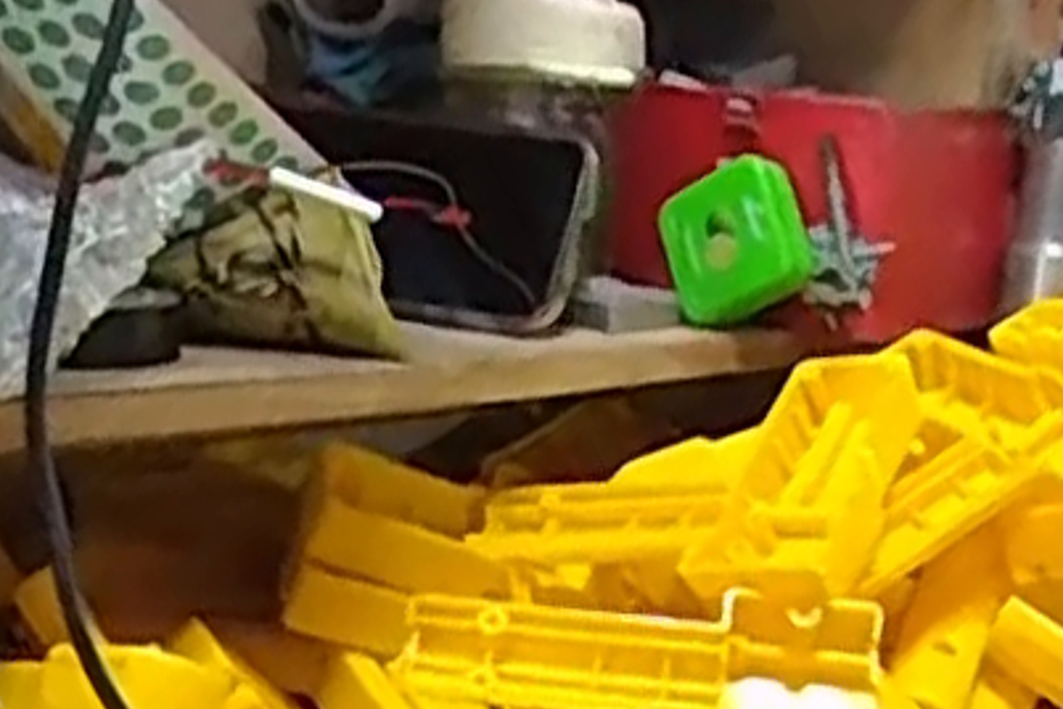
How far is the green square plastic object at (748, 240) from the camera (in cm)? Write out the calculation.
Edge pixels: (718, 160), (771, 306)
Actual size ≈ 6.1 cm
Size in the image = √((771 − 718)² + (306 − 160)²) = 155 px
Focal length ≈ 1720 px
Distance = focal length × actual size ÷ size in the image = 1720 × 6.1 ÷ 155 = 67.7 cm
